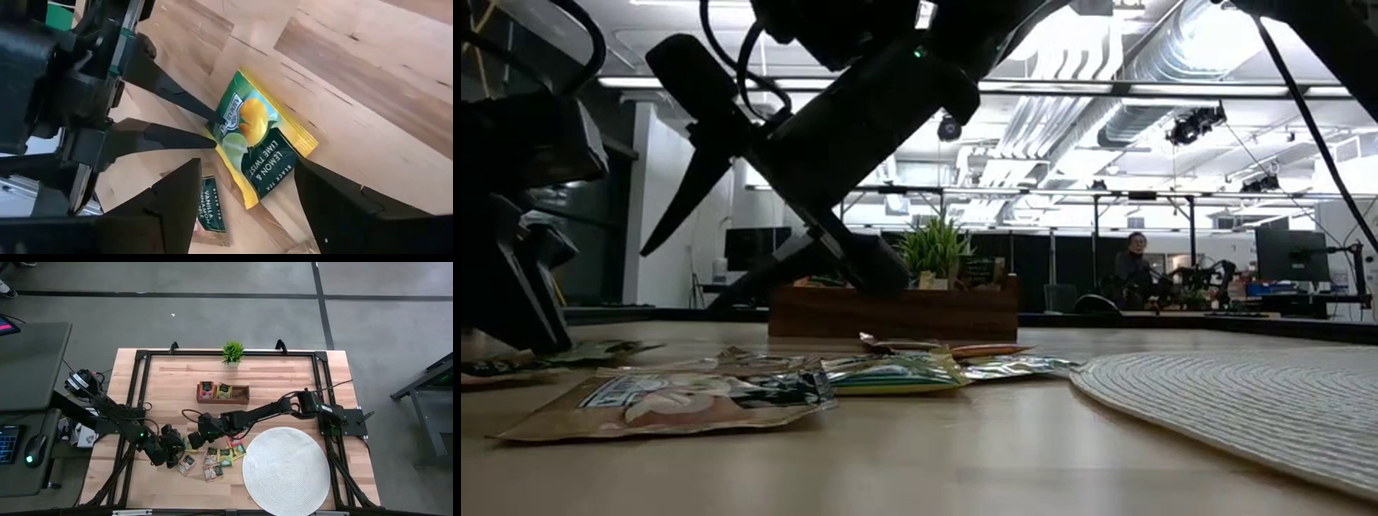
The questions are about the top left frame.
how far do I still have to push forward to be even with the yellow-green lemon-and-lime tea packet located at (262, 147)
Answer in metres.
0.042 m
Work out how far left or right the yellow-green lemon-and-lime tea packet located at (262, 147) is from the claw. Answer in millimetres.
right 10 mm
